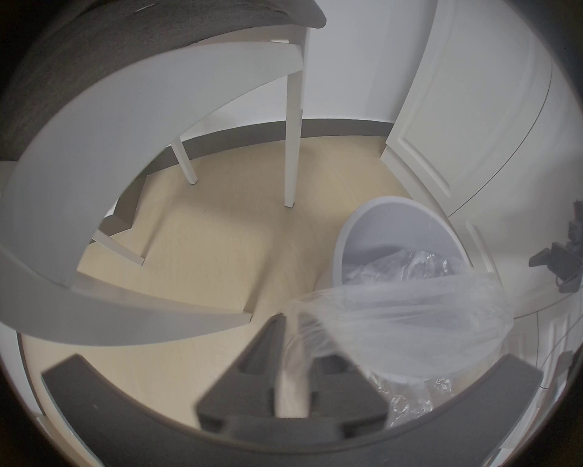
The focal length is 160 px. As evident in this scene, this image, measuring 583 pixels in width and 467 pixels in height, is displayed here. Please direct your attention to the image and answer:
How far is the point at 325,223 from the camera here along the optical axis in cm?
45.5

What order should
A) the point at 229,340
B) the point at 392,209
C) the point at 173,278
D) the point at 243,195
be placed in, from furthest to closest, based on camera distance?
the point at 243,195, the point at 173,278, the point at 229,340, the point at 392,209

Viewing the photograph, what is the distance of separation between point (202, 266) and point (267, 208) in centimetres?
25.1

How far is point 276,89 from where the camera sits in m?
0.448

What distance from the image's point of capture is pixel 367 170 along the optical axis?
58.7 centimetres

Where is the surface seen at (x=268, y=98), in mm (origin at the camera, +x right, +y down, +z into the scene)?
(-81, -508, 474)

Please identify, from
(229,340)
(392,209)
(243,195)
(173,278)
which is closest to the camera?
(392,209)

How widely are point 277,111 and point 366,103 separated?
0.434 metres

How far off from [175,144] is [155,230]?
0.276 m

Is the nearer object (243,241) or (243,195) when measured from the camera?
(243,241)

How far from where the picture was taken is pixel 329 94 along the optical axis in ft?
1.657

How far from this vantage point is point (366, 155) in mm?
641

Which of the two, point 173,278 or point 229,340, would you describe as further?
point 173,278

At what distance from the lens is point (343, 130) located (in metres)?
0.681

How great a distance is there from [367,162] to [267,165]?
434mm

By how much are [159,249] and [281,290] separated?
15.15 inches

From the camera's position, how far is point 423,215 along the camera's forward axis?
7.64 inches

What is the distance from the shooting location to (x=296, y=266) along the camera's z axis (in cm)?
39.1

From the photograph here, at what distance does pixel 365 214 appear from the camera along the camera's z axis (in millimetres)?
183

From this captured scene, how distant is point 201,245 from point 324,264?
13.45 inches

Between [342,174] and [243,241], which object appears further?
[342,174]

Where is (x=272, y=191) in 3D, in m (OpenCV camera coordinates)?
(-0.058, -0.141, 0.503)

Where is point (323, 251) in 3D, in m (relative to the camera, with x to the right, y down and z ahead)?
(0.089, 0.046, 0.414)
